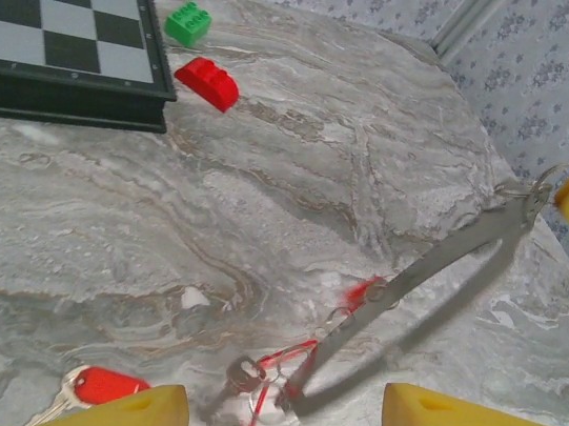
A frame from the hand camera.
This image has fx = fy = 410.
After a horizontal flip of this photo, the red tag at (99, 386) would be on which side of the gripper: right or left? right
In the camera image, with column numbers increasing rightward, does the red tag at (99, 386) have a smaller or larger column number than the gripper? smaller
